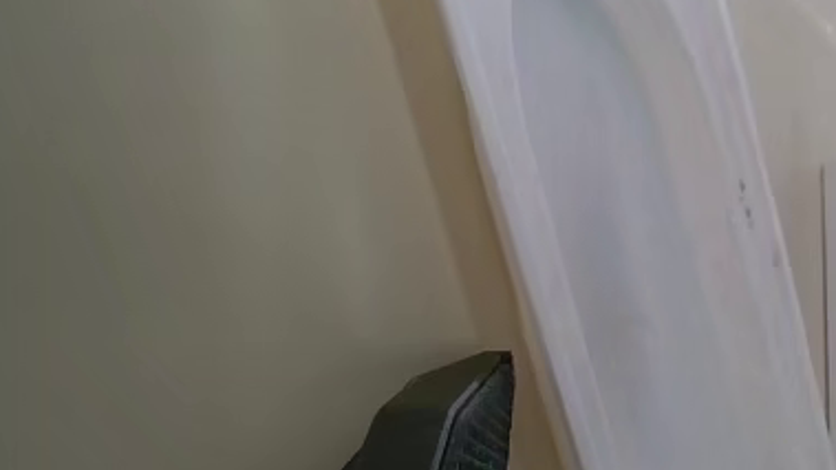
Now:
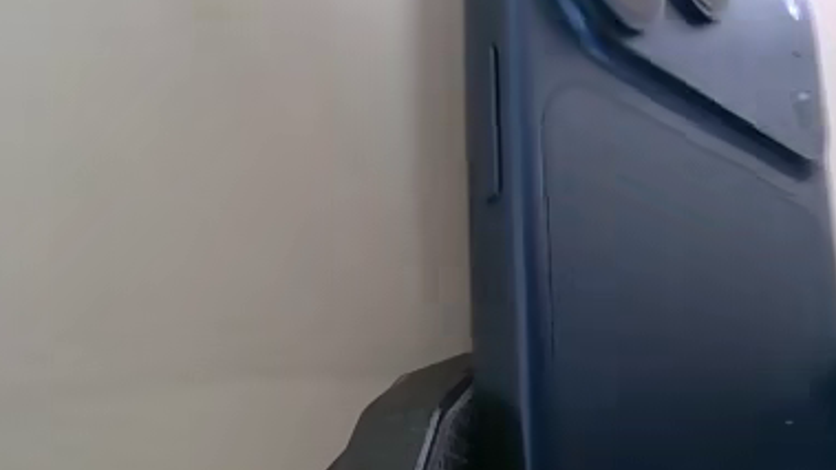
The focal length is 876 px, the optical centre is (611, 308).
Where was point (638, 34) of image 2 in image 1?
out of view
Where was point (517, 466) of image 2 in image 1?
moved
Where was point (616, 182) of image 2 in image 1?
out of view
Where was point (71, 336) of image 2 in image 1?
out of view
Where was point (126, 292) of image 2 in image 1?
out of view
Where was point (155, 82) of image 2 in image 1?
out of view
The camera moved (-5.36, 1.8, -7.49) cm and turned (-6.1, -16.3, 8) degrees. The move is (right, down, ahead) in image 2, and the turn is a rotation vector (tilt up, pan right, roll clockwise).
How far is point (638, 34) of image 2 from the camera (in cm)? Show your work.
Same point in image 1: out of view, so can't triangulate
Depth ~ 11.7 cm
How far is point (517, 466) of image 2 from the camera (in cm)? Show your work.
Same point in image 1: it moved, so can't triangulate
Depth ~ 8.7 cm
